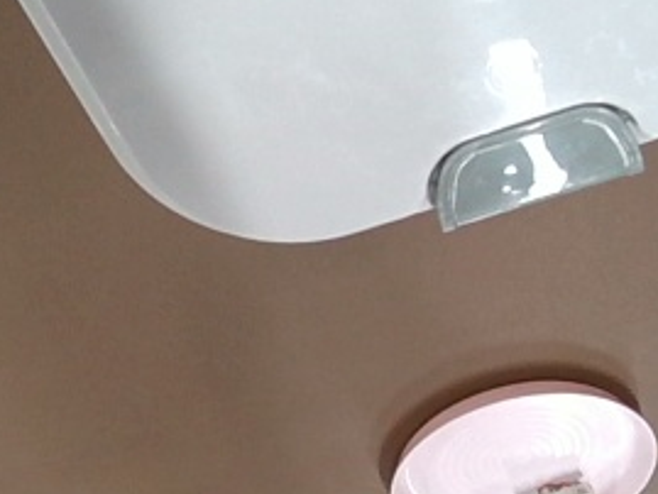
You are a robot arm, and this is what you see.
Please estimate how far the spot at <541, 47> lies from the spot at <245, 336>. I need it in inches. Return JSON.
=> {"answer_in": 12.6}
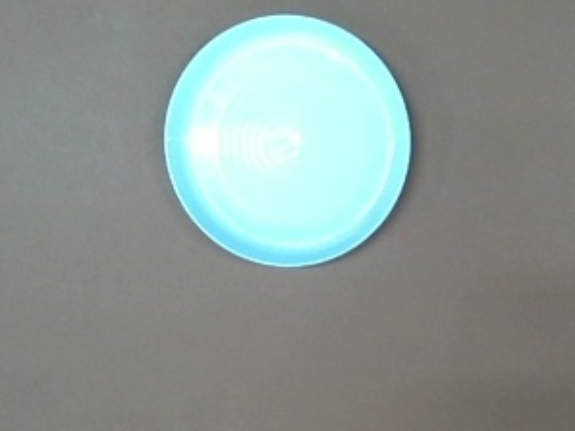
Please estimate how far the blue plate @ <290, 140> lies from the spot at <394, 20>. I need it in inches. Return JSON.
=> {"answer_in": 4.7}
